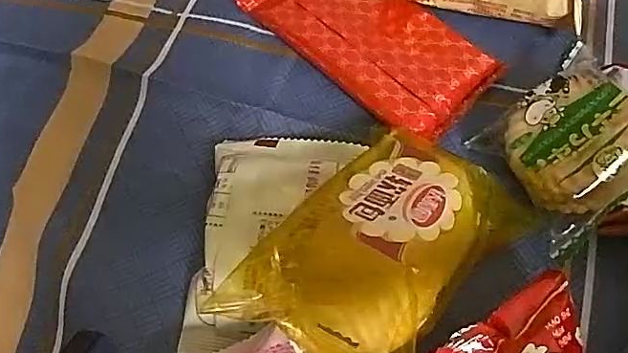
If this image were shown on a transparent display and viewed from its back, is the yellow packet at column 360, row 269 to the right or left of the cream-white printed biscuit packet at column 265, row 178? Answer: left
If the arm must stay on the far side of the cream-white printed biscuit packet at column 265, row 178 from the yellow packet at column 360, row 269, which side of the cream-white printed biscuit packet at column 265, row 178 should it be on, left or right? Answer: left
